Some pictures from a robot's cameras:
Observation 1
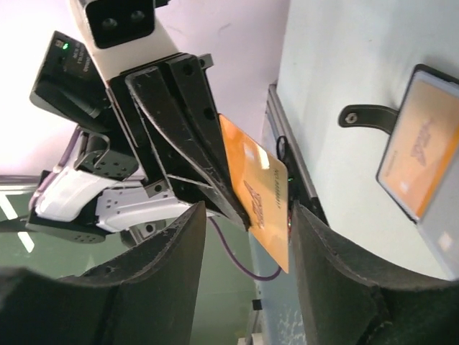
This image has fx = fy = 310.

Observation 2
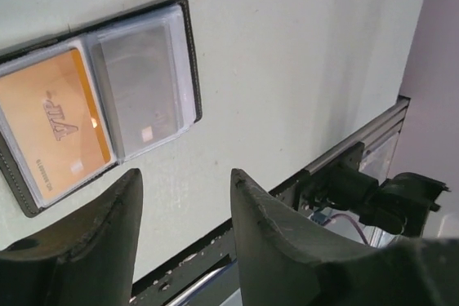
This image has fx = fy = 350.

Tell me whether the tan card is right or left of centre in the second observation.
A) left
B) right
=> A
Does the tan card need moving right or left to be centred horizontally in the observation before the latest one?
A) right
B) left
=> B
